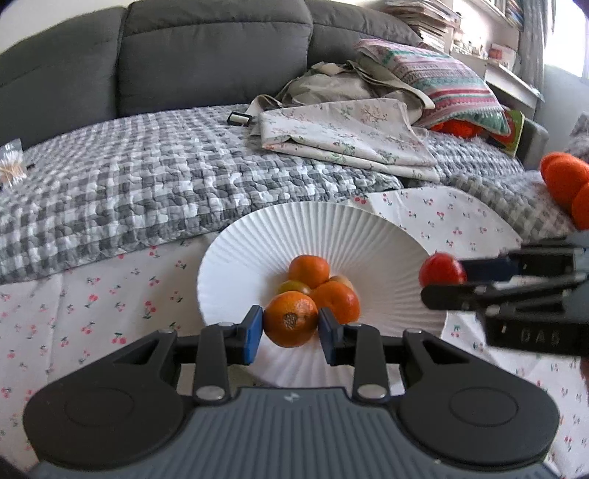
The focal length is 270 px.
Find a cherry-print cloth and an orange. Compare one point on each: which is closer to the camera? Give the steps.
Cherry-print cloth: pixel (62, 321), depth ≈ 19.8 cm
Orange: pixel (291, 318), depth ≈ 13.9 cm
Depths: 13.9 < 19.8
Closer to the camera: orange
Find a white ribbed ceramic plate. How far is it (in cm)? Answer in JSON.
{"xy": [244, 265], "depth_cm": 24.5}
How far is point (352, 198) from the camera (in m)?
0.344
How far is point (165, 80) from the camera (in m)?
0.582
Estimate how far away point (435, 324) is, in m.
0.186
